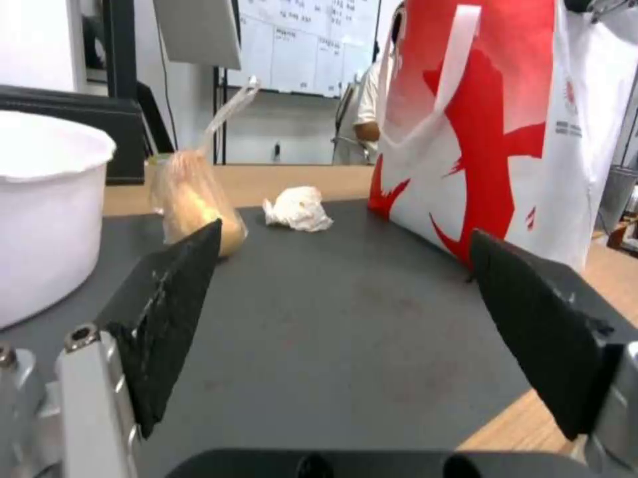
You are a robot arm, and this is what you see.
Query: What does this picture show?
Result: A gripper's view of a table holding a white tub, a tied plastic bag, a crumpled tissue and a red and white bag.
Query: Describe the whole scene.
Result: Two dark gripper fingers reach over a table with a dark grey surface and light wood edges. On the table are a white container, a knotted clear plastic bag with something yellowish inside, a crumpled white tissue and a large red and white bag. Behind it, a whiteboard with writing hangs on the wall and part of a person is visible.
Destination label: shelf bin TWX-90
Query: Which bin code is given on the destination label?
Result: The destination label gives bin code TWX-90.
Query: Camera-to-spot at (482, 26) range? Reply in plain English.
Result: Judging by eye, the spot at (482, 26) is 34.6 cm from the camera.
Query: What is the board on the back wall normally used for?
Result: Writing notes or plans
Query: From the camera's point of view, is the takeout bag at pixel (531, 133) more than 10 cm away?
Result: yep
